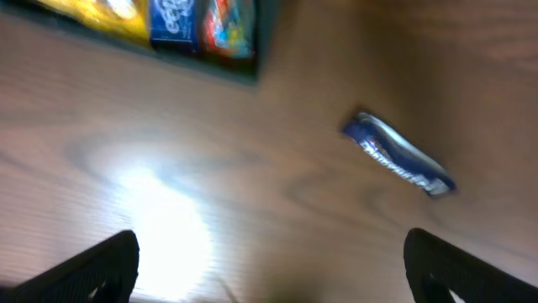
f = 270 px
How far forward, along the gripper's axis, is the blue chocolate bar located at [385, 146] from the tips of the jaws, in mm? A rough figure will do.
204 millimetres.
How far is the blue chocolate bar located at [385, 146] laterally from where the fingertips are, in mm? A rough figure will do.
Right 130 millimetres.
